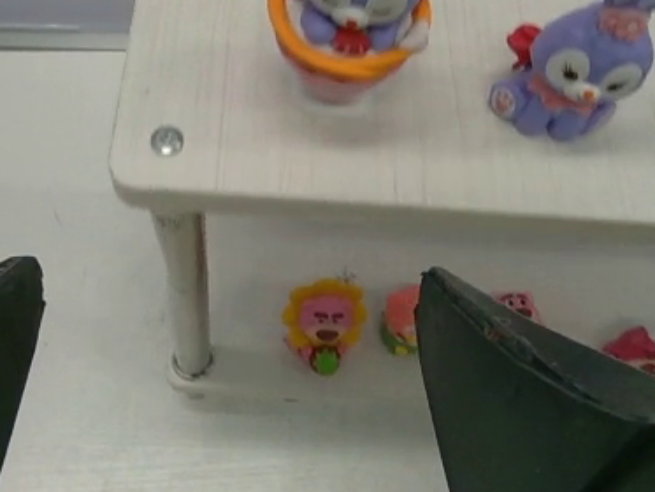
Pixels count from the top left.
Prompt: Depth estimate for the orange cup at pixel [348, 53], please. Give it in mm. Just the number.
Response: 211

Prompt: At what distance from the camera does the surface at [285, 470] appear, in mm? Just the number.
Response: 533

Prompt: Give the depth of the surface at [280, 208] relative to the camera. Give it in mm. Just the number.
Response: 242

